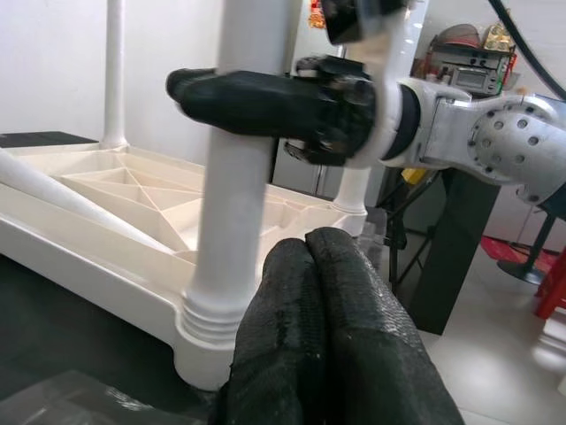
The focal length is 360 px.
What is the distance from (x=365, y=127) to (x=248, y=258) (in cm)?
11.0

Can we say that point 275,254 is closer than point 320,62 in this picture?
Yes

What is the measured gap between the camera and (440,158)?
25.1cm

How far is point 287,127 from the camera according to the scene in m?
0.19

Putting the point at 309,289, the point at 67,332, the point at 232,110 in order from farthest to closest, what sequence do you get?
the point at 67,332, the point at 232,110, the point at 309,289

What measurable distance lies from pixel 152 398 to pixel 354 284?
0.683 feet

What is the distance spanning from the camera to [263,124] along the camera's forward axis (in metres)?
0.19

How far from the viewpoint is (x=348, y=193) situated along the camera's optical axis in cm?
53.8

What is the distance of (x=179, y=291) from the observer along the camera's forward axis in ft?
0.89

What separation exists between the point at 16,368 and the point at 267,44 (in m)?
0.25

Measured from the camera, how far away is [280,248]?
0.286 ft

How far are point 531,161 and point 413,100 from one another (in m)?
0.09

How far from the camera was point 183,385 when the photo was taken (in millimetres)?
235

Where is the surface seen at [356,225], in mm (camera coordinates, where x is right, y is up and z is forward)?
(106, -18, 536)

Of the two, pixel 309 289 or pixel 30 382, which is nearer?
pixel 309 289

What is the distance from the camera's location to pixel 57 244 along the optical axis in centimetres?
29.2

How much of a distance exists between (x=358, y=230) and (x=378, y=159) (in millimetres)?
316

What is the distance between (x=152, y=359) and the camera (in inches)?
9.81

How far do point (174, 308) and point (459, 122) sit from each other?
23.3cm

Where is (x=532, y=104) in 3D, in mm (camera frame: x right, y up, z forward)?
(154, 68, 222)

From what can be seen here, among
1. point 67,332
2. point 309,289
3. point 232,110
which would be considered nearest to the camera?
point 309,289

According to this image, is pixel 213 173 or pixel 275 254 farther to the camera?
pixel 213 173

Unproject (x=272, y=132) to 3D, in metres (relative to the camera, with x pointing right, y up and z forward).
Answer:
(-0.007, 0.044, 0.195)
